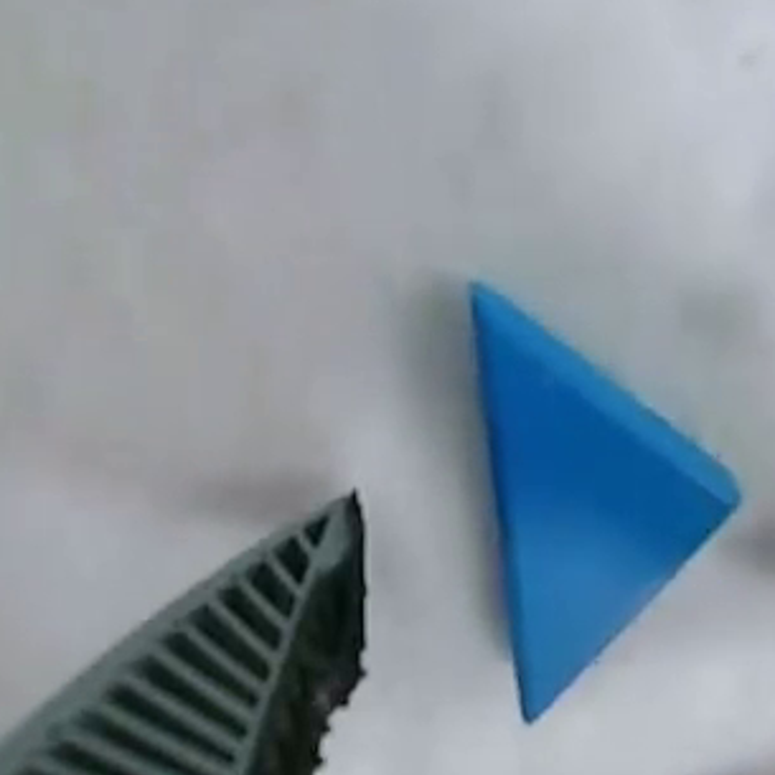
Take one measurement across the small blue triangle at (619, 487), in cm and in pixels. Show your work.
True size ≈ 2.3 cm
Edges: (493, 503), (730, 474)
Apparent size = √((730 - 493)² + (503 - 474)²) = 239 px
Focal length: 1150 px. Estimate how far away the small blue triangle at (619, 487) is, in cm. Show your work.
Depth = focal length × true size / apparent size = 1150 × 2.3 / 239 = 11.1 cm
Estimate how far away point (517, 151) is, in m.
0.105
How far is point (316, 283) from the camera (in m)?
0.109
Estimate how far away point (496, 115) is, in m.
0.104
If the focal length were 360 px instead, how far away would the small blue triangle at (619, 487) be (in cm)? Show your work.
Depth = focal length × true size / apparent size = 360 × 2.3 / 239 = 3.5 cm
